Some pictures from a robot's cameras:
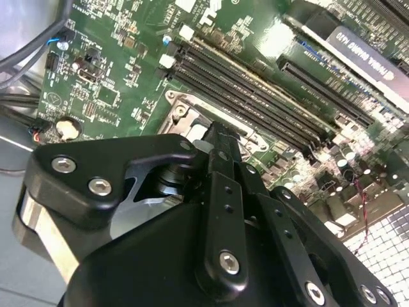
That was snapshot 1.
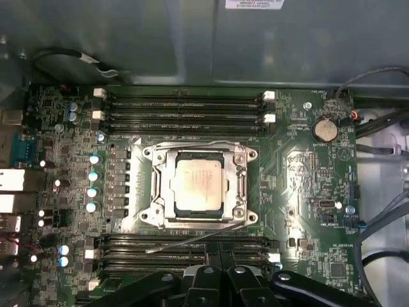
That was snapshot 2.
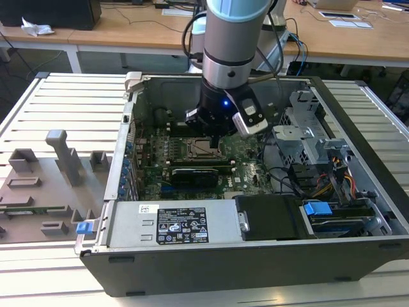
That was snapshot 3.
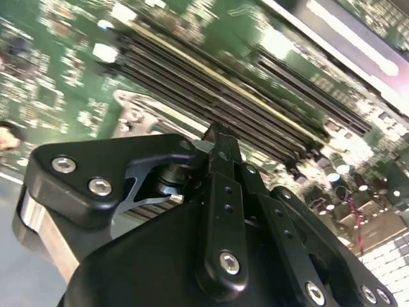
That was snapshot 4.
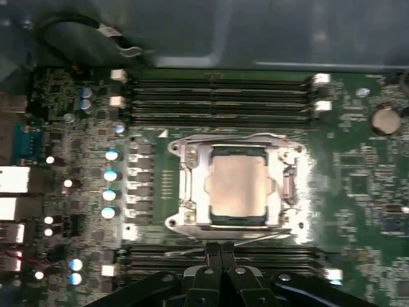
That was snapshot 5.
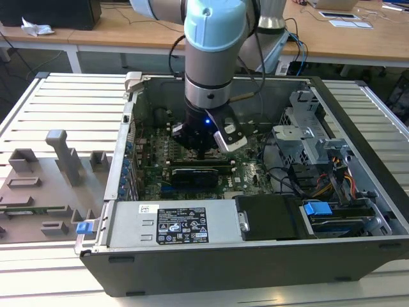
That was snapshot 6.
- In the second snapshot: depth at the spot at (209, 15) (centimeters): 14.1
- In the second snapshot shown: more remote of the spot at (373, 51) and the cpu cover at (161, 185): cpu cover at (161, 185)
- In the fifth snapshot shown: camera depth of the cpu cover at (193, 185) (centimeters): 18.3
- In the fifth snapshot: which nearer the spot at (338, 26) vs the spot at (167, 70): spot at (338, 26)
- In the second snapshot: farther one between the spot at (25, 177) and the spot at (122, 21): spot at (25, 177)
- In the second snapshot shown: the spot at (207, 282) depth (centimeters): 10.2
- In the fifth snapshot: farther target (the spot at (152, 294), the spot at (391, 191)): spot at (391, 191)
